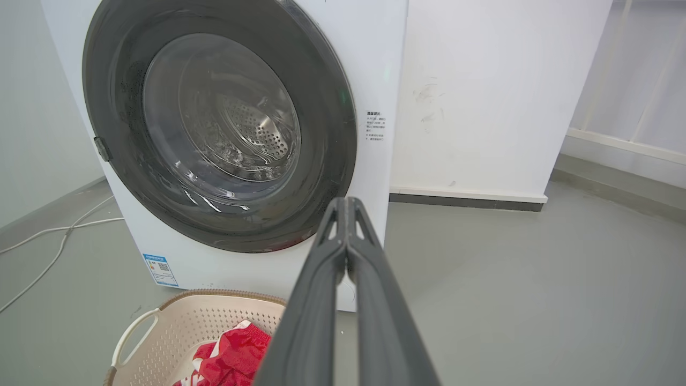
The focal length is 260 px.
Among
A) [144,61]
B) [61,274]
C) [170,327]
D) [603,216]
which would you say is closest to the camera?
[144,61]

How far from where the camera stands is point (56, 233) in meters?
1.016

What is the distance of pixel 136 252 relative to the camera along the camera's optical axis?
2.947ft

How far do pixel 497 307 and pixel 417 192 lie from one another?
537 millimetres

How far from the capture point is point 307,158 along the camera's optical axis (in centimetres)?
45.0

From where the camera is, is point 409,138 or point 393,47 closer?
point 393,47

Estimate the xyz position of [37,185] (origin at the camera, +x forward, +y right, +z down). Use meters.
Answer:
(1.012, -1.199, -0.025)

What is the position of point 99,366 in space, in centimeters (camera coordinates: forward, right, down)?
(57.1, -53.6, 39.1)

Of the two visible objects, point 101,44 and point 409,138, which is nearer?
point 101,44

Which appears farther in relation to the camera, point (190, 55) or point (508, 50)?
point (508, 50)

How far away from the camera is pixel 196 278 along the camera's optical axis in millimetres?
693

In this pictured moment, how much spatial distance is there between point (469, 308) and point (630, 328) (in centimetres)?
39.4

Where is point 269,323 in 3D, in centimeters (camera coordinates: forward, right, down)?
(58.6, -15.5, 28.9)

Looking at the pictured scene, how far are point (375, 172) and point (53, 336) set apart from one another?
2.925 feet

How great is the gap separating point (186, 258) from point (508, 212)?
45.33 inches

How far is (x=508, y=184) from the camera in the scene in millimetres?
1056

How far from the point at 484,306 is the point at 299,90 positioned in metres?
0.710

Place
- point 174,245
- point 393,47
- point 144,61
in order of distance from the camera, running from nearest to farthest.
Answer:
1. point 393,47
2. point 144,61
3. point 174,245

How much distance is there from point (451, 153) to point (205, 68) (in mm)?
880

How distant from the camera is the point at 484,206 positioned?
111.5cm

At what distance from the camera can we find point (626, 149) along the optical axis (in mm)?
1212

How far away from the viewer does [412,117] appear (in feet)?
3.256

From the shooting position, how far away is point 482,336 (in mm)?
634
